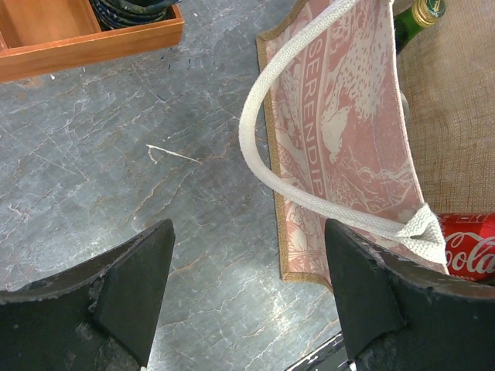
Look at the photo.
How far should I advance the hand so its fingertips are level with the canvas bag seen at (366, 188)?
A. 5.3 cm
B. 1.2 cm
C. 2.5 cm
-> A.
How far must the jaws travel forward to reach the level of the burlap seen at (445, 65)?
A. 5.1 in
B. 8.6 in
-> B.
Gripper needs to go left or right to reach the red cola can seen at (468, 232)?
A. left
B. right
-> B.
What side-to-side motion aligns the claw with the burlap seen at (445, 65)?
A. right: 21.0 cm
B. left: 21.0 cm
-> A.
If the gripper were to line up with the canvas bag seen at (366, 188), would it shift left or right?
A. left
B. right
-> B.
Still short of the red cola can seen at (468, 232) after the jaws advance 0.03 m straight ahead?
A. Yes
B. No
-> A.
